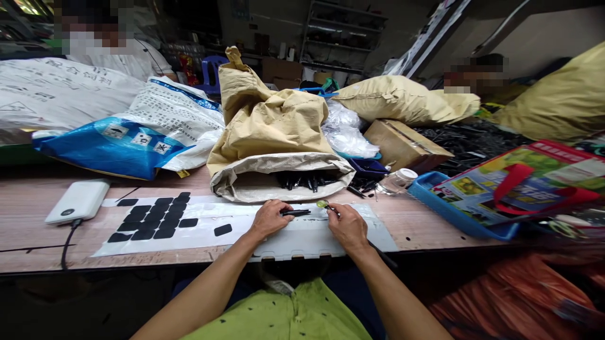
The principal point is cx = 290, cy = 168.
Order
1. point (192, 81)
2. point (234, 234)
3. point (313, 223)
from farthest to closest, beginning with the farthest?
point (192, 81) > point (313, 223) > point (234, 234)

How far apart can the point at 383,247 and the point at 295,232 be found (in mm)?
238

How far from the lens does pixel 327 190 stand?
19.01 inches

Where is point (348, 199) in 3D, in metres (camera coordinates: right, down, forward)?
(0.195, 0.138, 0.504)

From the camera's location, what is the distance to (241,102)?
0.414 metres

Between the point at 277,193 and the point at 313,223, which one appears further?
the point at 277,193

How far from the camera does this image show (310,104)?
1.362 feet

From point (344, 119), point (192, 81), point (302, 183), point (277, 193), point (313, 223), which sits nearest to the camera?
point (313, 223)

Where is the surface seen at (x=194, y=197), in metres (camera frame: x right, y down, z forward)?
(-0.281, 0.111, 0.432)

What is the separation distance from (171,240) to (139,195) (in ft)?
0.706

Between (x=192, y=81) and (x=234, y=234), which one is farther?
(x=192, y=81)

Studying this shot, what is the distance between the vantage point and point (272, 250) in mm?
345

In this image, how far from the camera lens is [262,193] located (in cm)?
45.0

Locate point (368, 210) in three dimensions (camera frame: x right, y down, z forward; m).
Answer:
(0.246, 0.175, 0.473)

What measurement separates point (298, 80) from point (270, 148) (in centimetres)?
332.2

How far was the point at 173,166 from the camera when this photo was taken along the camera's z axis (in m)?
0.410

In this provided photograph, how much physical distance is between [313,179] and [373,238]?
27.2 centimetres

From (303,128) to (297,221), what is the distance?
13.79 inches

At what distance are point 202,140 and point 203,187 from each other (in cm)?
25.6

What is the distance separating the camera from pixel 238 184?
1.549 ft

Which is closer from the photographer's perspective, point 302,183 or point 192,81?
point 302,183

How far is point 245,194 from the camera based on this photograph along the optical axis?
442 millimetres

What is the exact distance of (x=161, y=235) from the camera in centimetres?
34.6
